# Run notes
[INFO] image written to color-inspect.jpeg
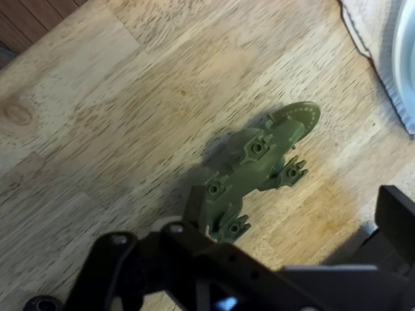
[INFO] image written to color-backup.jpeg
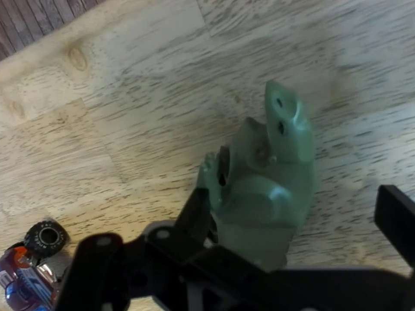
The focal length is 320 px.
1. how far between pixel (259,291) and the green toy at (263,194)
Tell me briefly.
Best guess: 7.6 cm.
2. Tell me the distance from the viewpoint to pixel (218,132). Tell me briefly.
Pixel (218,132) sits about 19.2 cm away.
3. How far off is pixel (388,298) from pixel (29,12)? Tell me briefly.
About 163.0 cm apart.
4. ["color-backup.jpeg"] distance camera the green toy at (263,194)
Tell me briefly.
It's roughly 15.1 cm from the lens.
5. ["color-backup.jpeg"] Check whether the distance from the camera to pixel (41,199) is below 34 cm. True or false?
True.
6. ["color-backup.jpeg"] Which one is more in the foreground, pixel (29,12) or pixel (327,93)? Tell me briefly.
Pixel (327,93) is the nearer one.
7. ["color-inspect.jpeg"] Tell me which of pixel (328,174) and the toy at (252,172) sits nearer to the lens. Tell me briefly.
That's the toy at (252,172).
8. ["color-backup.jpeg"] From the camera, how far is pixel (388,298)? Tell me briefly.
Close to 8.0 cm.
